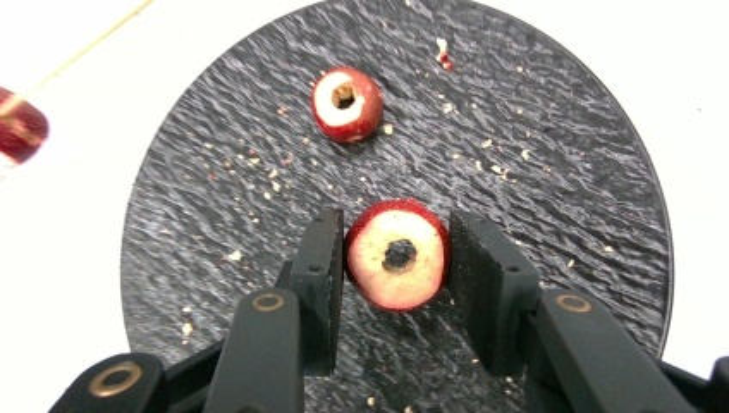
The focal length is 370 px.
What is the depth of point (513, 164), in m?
0.14
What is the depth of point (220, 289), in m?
0.16
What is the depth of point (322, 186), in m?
0.16
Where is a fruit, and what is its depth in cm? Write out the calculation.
Position in the image: (396, 241)
Edge pixels: (397, 200), (397, 310)
Apparent size = 310 - 200 = 110 px
Real size: about 2.9 cm
Distance = focal length * real size / apparent size = 370 * 2.9 / 110 = 9.8 cm
